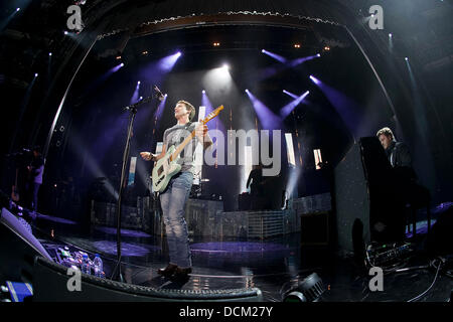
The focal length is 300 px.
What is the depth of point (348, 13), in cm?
294.4
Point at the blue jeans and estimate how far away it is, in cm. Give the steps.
Position in the image: (177, 217)
Endpoints: (176, 174), (179, 266)
Apparent size = √((179 − 176)² + (266 − 174)²) = 92 px
True size ≈ 84.9 cm
Depth = focal length × true size ÷ apparent size = 300 × 84.9 ÷ 92 = 276.8 cm
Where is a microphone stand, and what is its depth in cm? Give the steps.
Position in the image: (123, 182)
Endpoints: (111, 279), (133, 104)
Apparent size = √((133 − 111)² + (279 − 104)²) = 176 px
True size ≈ 168.0 cm
Depth = focal length × true size ÷ apparent size = 300 × 168.0 ÷ 176 = 286.4 cm
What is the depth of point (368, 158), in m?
2.79
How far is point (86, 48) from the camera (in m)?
2.97
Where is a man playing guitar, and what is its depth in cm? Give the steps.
Position in the image: (178, 189)
Endpoints: (174, 278), (184, 101)
Apparent size = √((184 − 174)² + (278 − 101)²) = 177 px
True size ≈ 164.4 cm
Depth = focal length × true size ÷ apparent size = 300 × 164.4 ÷ 177 = 278.6 cm
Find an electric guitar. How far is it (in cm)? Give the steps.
Position in the image: (173, 158)
Endpoints: (153, 189), (221, 105)
Apparent size = √((221 − 153)² + (189 − 105)²) = 108 px
True size ≈ 100.6 cm
Depth = focal length × true size ÷ apparent size = 300 × 100.6 ÷ 108 = 279.4 cm
